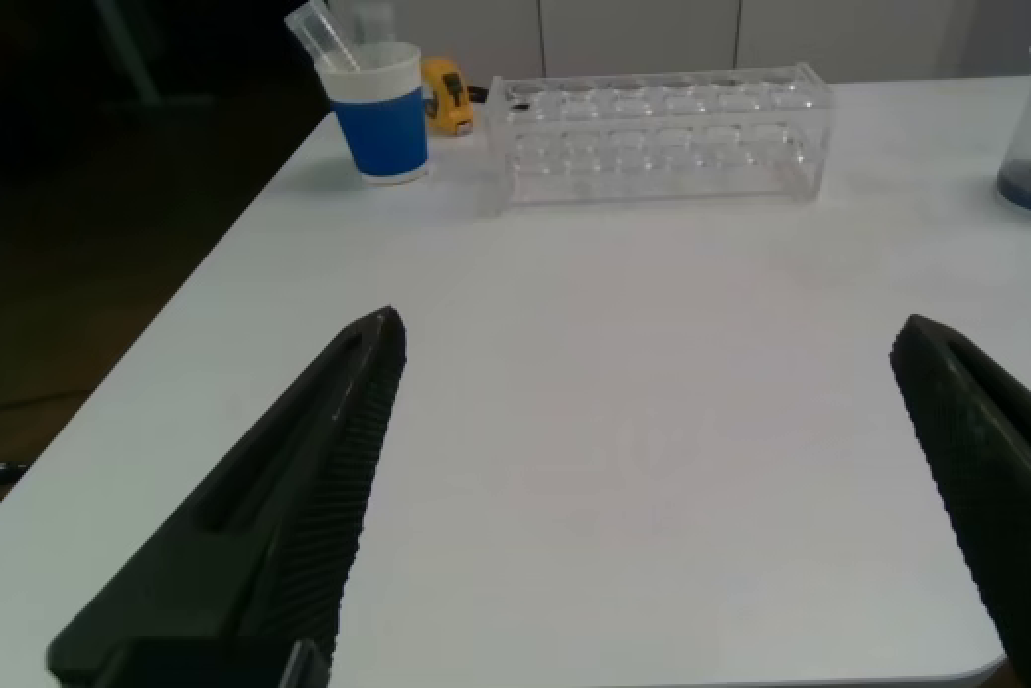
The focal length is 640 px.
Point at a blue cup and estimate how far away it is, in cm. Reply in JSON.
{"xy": [376, 96], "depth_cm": 46.8}
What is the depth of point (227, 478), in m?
0.079
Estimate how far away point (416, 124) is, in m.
0.499
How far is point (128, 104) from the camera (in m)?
2.837
